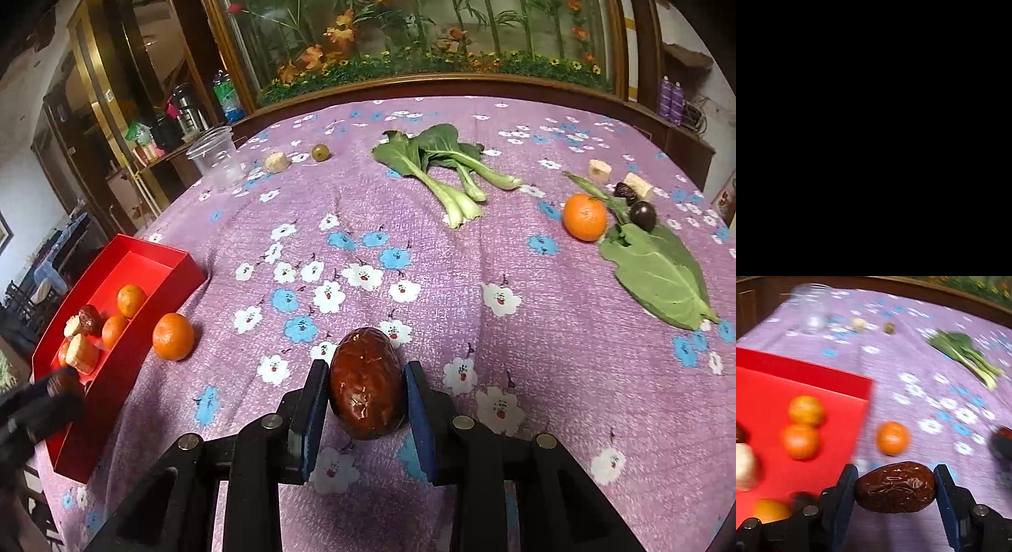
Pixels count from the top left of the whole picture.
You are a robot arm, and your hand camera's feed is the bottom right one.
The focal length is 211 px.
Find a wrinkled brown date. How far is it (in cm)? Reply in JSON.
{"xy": [896, 488], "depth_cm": 10.1}
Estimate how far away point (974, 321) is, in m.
0.622
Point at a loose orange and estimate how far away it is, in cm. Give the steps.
Pixel: (892, 437)
Opposite edges: (875, 438), (910, 438)
Size in the image = 910 − 875 = 35 px
Actual size ≈ 3.4 cm
Depth = focal length × actual size / size in the image = 211 × 3.4 / 35 = 20.5 cm
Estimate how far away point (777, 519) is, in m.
0.113
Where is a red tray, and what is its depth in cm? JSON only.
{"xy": [801, 377], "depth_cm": 24.3}
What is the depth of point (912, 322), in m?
0.484
